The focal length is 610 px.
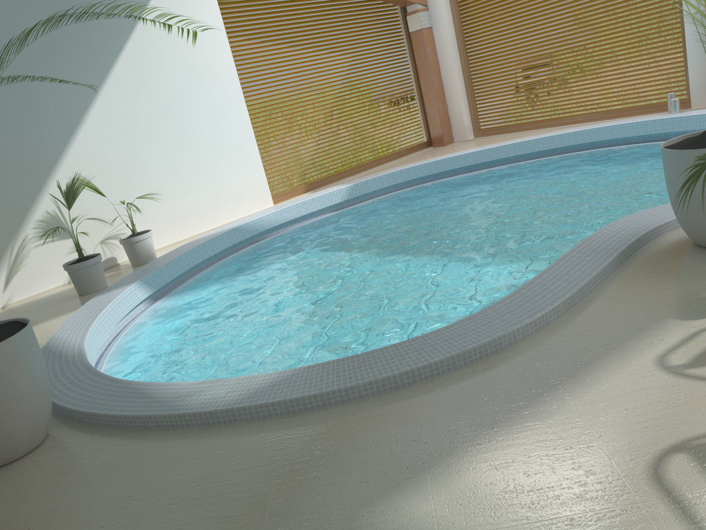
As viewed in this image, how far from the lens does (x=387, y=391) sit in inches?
118

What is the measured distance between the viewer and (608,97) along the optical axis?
33.2 ft

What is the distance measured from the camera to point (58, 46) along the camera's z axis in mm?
7389

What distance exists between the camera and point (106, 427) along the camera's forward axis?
3.36 meters

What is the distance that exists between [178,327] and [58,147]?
3313 mm

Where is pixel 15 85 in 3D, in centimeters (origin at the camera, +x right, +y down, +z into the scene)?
(-390, -208, 709)

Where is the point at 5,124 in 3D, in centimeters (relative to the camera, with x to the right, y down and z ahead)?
(-399, -162, 705)

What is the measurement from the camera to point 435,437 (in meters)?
2.52

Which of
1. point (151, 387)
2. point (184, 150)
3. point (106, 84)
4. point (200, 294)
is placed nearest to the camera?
point (151, 387)

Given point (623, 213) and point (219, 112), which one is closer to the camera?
point (623, 213)

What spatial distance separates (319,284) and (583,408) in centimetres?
370

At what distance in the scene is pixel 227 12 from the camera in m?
9.42

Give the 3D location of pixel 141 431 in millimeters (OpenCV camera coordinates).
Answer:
(-1108, 871, 3210)

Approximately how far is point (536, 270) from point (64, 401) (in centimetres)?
347

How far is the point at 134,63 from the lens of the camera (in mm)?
8028

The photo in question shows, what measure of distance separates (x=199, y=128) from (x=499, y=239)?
4.83 metres

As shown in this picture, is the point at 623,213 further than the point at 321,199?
No

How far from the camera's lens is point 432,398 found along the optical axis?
282cm

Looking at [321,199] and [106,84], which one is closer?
[106,84]

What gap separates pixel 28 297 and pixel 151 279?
178 centimetres

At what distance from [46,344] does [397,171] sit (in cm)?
612

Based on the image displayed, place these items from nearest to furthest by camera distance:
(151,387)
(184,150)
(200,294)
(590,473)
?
(590,473), (151,387), (200,294), (184,150)

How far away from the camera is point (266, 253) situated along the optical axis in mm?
7766
